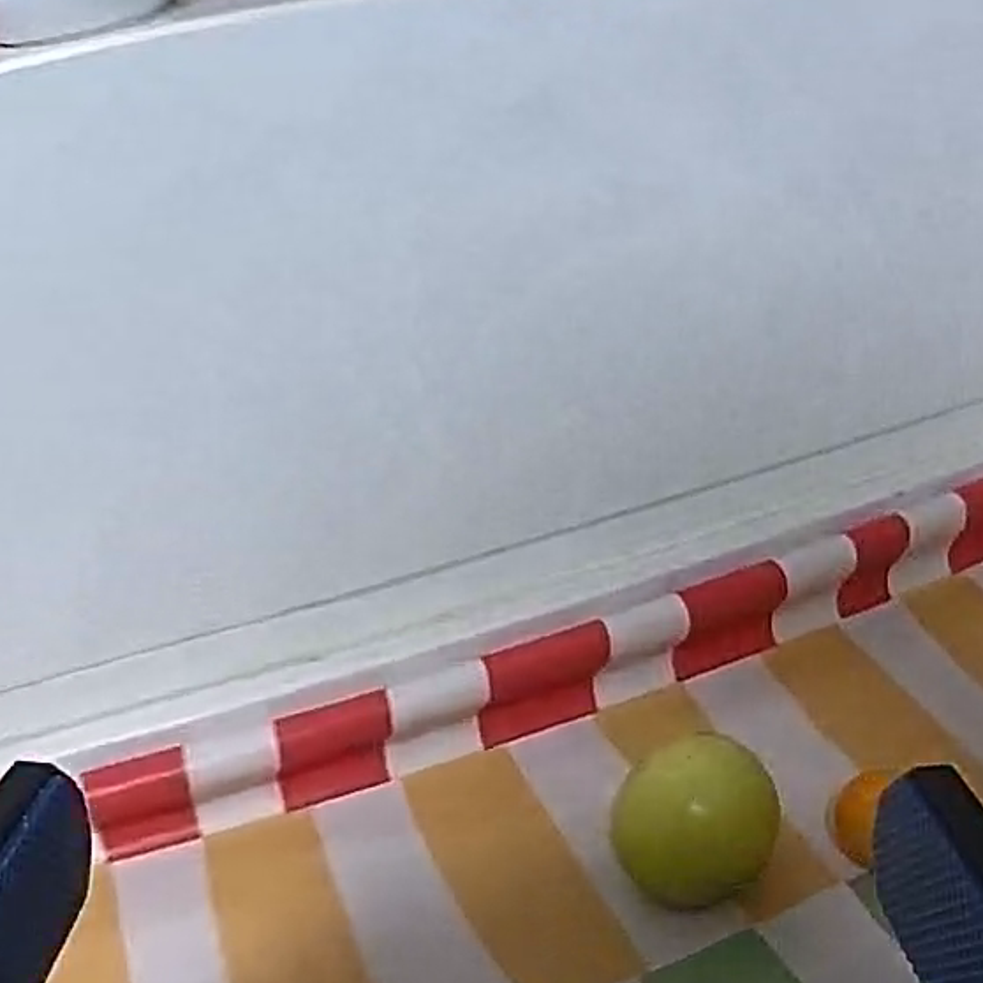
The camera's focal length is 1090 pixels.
### Tell me how wide the green apple is.
A: 0.262 metres B: 0.049 metres C: 0.150 metres D: 0.085 metres
B

